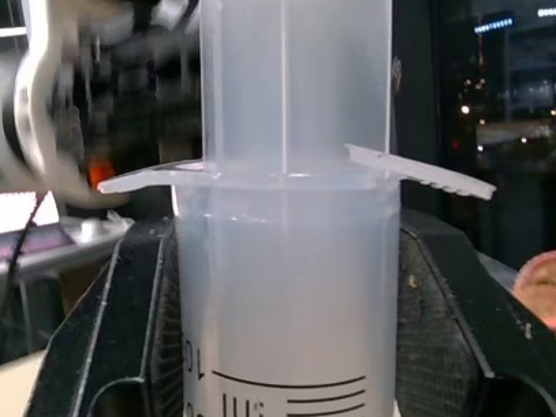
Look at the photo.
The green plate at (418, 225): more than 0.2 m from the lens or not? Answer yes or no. I can't spot any green plate.
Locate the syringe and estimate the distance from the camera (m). (286, 290), 0.08 m
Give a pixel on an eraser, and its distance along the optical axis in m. The camera can't see the eraser from here.
